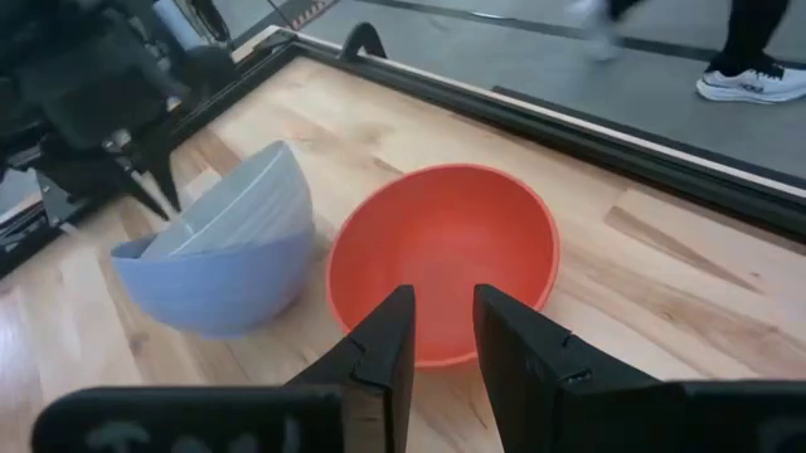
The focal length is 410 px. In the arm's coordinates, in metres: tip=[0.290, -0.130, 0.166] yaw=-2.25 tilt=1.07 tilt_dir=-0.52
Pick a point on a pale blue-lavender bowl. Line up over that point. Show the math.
Pale blue-lavender bowl: at (222, 272)
Spot straight below the gripper: (507, 443)
Offset right in the picture: about -0.156 m
Offset up in the picture: about 0.088 m
Picture right, in the arm's axes = (cos(yaw), sin(yaw)) = (cos(-2.25), sin(-2.25)) = (-0.628, -0.778)
Picture up, in the arm's axes = (-sin(yaw), cos(yaw)) = (0.778, -0.628)
Move = offset right * picture right + offset up * picture up = -0.156 * (-0.628, -0.778) + 0.088 * (0.778, -0.628) = (0.166, 0.066) m
Target = tip + move = (0.290, -0.130) + (0.166, 0.066) = (0.456, -0.064) m
Distance to move = sqrt(0.166^2 + 0.066^2) = 0.179 m
Lined up before moving (within 0.02 m)? 0.179 >= 0.02, so no
